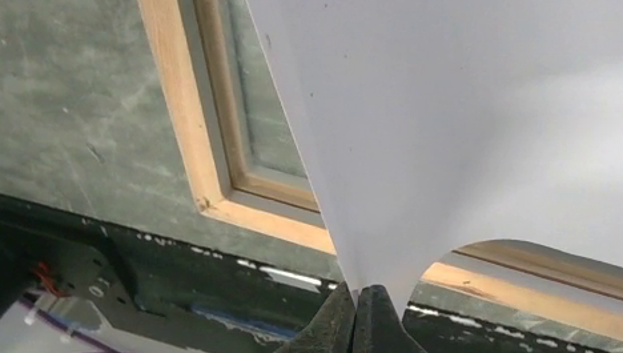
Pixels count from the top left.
Pick the farther one: pixel (4, 341) or pixel (486, 124). Pixel (4, 341)
quick q: pixel (582, 188) under 100 mm from the cam? True or false? False
Give the depth of pixel (33, 163) relative to the camera. Report lengths in mm. 333 mm
Checking: how far is pixel (4, 201) from my camera right now in mm? 377 mm
How far away does pixel (15, 41) sit from the point where this was shot in mm? 266 mm
Range to pixel (595, 324) in mm? 206 mm
Estimate the real-world distance between pixel (4, 341) and pixel (486, 124). Report lengths in mm. 471 mm
